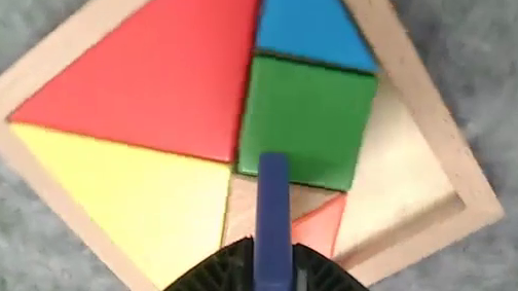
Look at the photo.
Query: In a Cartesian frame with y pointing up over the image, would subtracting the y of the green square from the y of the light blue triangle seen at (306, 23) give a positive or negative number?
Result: Positive
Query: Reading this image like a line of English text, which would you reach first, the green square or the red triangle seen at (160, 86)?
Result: The red triangle
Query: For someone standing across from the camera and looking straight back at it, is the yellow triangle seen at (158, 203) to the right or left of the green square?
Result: Right
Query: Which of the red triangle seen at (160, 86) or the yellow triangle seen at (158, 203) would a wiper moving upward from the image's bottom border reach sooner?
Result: The yellow triangle
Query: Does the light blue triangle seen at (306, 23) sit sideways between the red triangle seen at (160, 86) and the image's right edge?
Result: Yes
